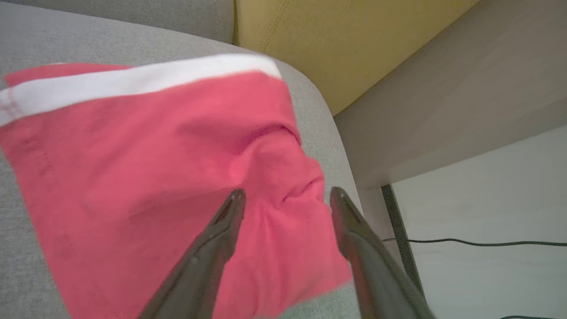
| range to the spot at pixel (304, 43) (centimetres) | 34.0 |
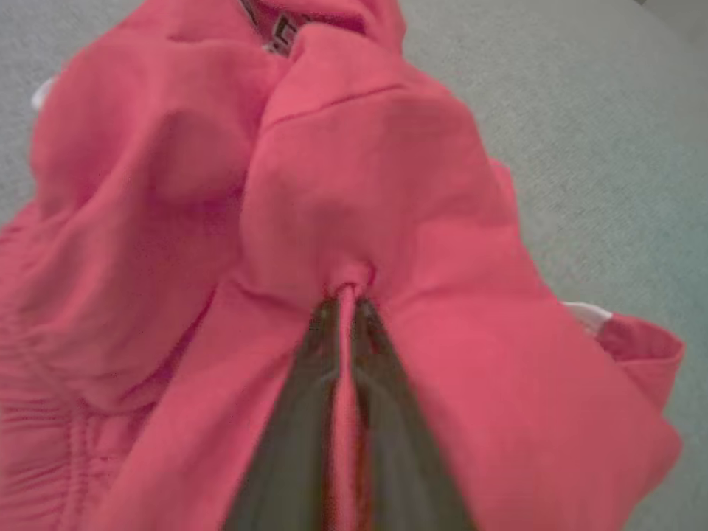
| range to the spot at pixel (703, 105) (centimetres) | 29.7 |
